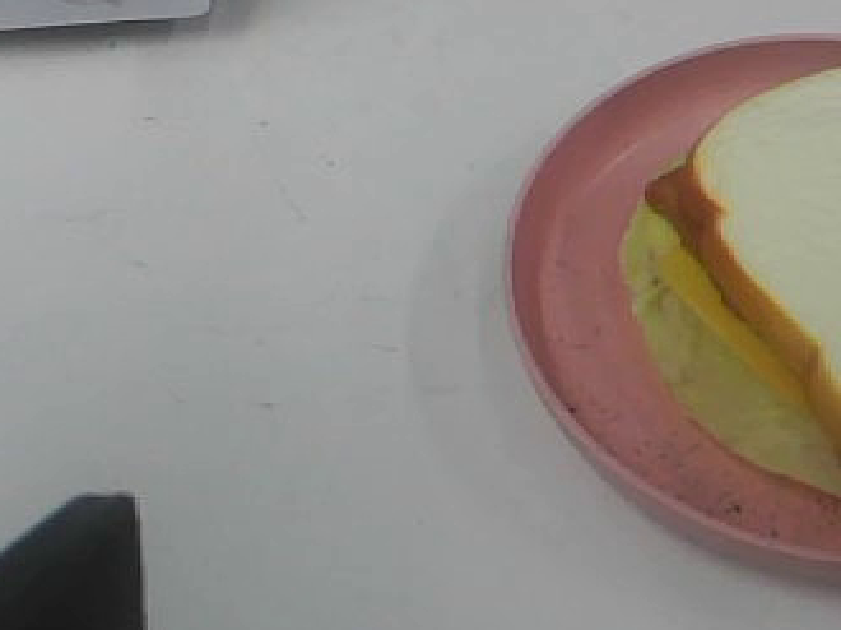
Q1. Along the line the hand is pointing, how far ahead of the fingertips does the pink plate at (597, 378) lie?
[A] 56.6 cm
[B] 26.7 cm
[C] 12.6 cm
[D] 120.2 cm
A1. B

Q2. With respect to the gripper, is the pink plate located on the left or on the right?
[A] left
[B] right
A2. B

